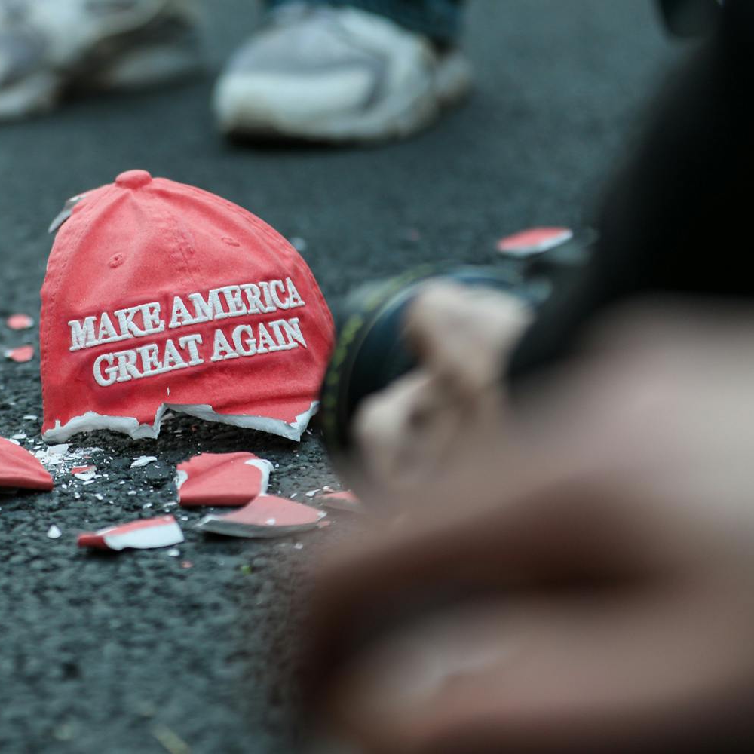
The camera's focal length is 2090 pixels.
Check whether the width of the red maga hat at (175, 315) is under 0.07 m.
no

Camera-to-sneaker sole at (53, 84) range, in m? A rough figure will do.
1.9 m

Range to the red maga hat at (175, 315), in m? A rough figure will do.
1.1 m

